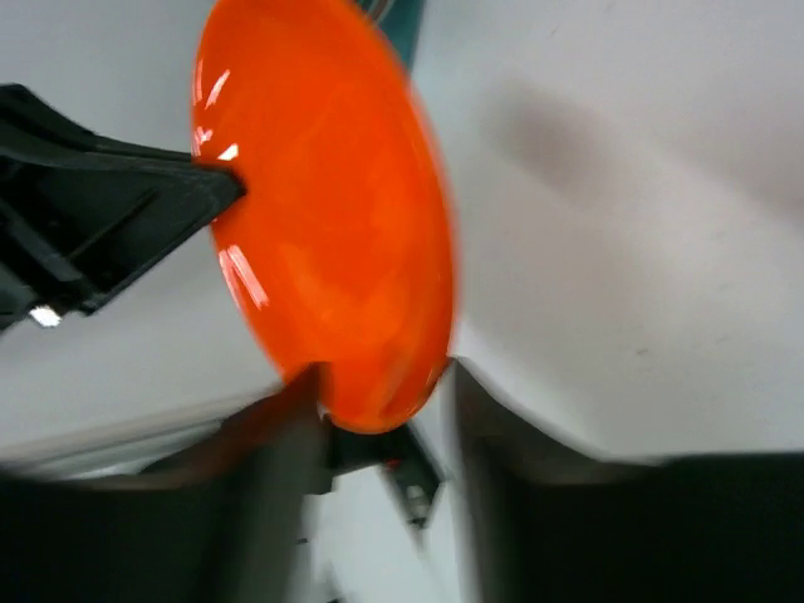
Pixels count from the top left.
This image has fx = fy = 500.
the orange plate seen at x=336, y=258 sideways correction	Left: 1.9 cm.
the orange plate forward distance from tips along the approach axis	4.5 cm.
